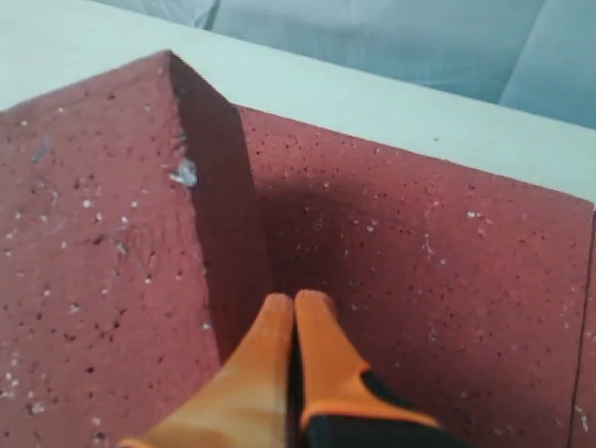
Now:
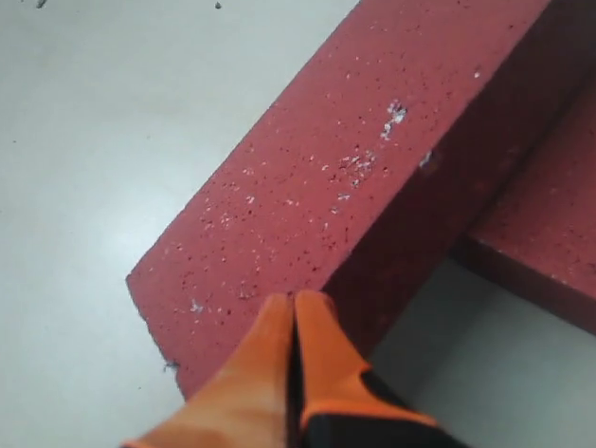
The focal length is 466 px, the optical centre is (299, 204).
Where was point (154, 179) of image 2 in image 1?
out of view
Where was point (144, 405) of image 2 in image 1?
out of view
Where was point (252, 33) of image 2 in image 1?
out of view
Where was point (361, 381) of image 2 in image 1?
on the gripper
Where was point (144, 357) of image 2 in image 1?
out of view
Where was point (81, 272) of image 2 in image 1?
out of view
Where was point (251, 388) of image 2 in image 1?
on the gripper
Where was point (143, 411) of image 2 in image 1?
out of view
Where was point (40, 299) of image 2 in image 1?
out of view
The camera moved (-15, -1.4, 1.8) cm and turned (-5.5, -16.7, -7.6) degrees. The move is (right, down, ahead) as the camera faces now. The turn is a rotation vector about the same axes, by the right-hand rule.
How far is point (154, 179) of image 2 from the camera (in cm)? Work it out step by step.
Match in image 1: out of view, so can't triangulate
Estimated depth ≈ 32.1 cm
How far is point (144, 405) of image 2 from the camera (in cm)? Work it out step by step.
Match in image 1: out of view, so can't triangulate
Estimated depth ≈ 26.4 cm
